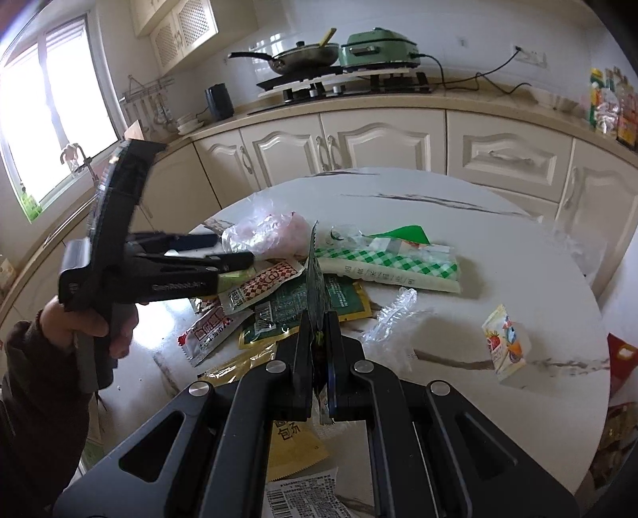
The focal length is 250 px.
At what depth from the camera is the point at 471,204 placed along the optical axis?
265 millimetres

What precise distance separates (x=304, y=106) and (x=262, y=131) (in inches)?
9.13

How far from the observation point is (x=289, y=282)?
22.0 centimetres

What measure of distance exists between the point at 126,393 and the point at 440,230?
377 millimetres

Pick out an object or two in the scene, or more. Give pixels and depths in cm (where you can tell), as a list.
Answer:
- green appliance [379, 46]
- dark serrated-edge wrapper [317, 279]
- green-checked packet [395, 265]: 19.7 cm
- clear plastic scrap [393, 319]
- pan [303, 56]: 72.8 cm
- round white marble table [499, 247]: 20.4 cm

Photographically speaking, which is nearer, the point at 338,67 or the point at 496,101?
the point at 496,101

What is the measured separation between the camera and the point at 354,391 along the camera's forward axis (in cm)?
7.0

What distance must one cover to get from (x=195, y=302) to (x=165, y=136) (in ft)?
5.807

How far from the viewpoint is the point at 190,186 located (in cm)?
116.3

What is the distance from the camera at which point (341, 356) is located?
8.5cm

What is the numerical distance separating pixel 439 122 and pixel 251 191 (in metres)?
0.895

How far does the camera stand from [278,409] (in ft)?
0.214

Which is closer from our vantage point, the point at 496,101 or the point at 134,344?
the point at 134,344

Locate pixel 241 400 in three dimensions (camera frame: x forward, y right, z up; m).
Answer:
(0.060, -0.021, -0.042)

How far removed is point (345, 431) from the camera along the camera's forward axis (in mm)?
126

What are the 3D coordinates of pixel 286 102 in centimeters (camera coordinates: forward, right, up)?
(90.9, -12.9, 66.2)

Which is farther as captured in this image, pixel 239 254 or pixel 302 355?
pixel 239 254

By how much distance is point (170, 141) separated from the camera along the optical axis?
1340 mm
